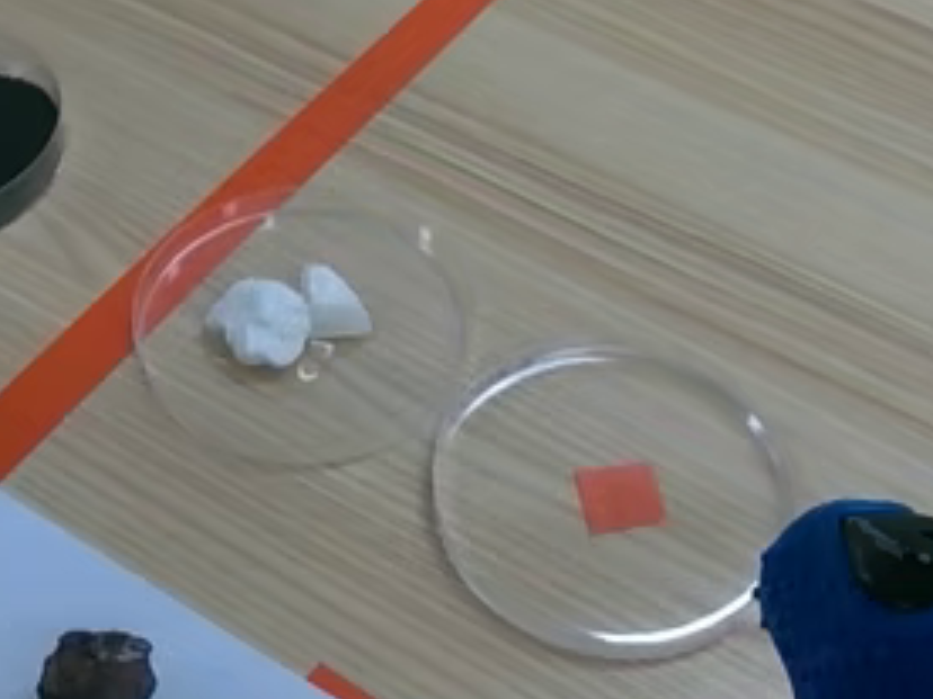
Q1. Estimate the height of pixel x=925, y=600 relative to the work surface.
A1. roughly 199 mm

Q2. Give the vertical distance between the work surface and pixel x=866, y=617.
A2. roughly 194 mm

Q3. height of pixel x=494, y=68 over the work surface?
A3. roughly 0 mm

